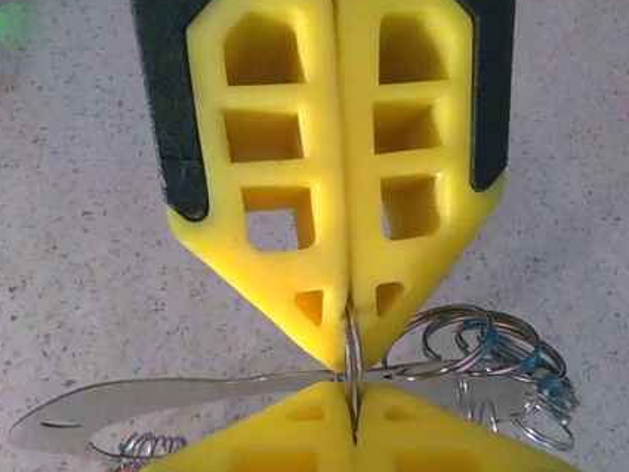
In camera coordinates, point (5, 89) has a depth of 15 in.
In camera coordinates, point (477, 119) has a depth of 3 in.
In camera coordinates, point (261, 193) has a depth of 3 in.
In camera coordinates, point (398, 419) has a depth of 3 in.
